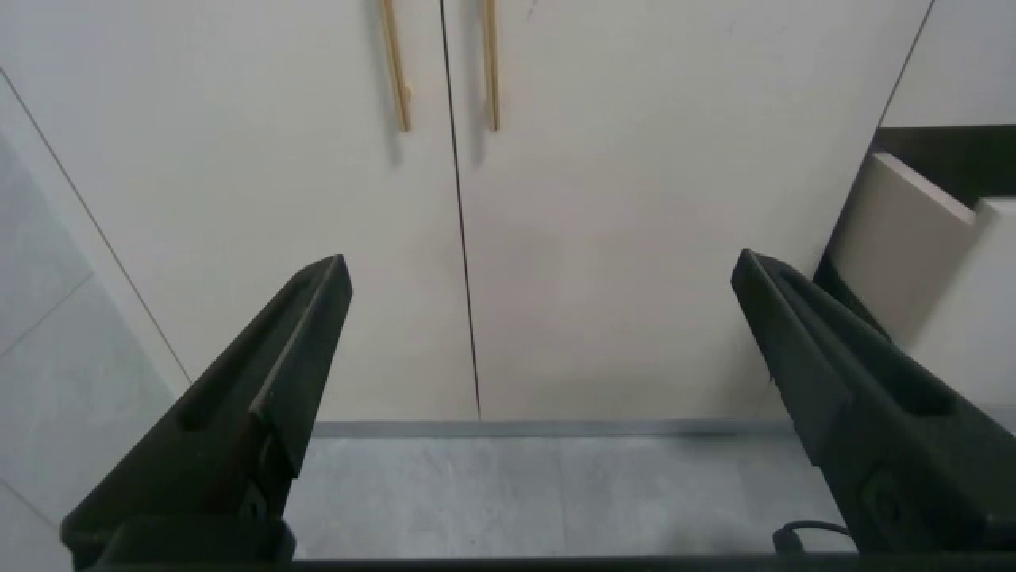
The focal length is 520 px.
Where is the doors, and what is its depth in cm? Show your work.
Location: (635, 237)
Opposite edges: (464, 209), (838, 209)
Size in the image = 838 - 464 = 374 px
Physical size ≈ 40.0 cm
Depth = focal length · physical size / size in the image = 520 · 40.0 / 374 = 55.6 cm
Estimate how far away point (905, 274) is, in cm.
49.1
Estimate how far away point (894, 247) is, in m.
0.505
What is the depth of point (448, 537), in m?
0.732
